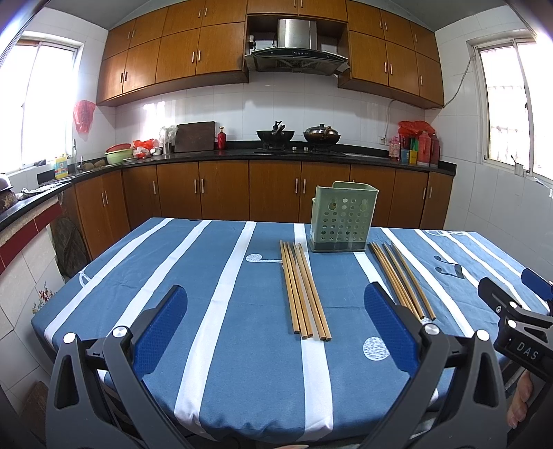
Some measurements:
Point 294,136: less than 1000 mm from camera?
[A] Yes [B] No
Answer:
[B]
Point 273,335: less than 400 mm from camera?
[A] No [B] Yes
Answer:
[B]
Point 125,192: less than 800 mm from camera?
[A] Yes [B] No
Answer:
[B]
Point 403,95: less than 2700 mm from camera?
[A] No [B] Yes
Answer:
[B]
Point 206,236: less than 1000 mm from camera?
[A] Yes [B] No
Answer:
[A]
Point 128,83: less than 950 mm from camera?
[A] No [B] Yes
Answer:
[A]
